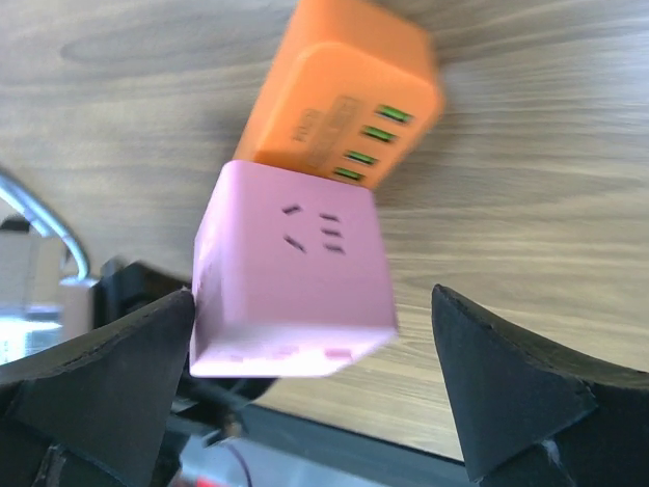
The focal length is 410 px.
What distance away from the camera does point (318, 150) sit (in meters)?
0.134

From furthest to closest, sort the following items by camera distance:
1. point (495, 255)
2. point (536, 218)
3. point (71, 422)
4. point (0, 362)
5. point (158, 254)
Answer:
point (158, 254) > point (495, 255) > point (536, 218) > point (0, 362) > point (71, 422)

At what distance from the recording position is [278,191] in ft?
0.434

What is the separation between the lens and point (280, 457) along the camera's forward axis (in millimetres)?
596

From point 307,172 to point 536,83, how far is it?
84mm

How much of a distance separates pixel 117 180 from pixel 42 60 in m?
0.077

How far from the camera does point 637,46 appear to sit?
0.123 m

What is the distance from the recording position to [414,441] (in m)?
0.395

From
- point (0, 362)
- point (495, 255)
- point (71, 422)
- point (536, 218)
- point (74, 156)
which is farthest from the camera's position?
point (74, 156)

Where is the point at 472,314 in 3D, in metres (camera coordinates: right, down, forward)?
(0.041, 0.019, 0.112)

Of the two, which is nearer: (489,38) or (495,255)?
(489,38)

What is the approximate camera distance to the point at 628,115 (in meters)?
0.137

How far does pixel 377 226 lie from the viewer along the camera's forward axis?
145 millimetres

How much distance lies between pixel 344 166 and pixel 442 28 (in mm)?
57

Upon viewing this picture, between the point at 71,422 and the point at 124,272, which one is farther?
the point at 124,272

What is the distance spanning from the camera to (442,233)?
0.202m

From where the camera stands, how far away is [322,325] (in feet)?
0.393

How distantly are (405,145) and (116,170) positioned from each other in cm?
20.3

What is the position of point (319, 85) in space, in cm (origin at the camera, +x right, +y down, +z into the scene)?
(-0.1, -4.4, 11.3)

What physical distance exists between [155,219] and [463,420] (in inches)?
9.40

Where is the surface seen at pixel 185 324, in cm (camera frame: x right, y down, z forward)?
(-4.7, 2.8, 14.0)

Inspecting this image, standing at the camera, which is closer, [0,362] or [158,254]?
[0,362]

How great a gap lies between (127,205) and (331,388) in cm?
23.5
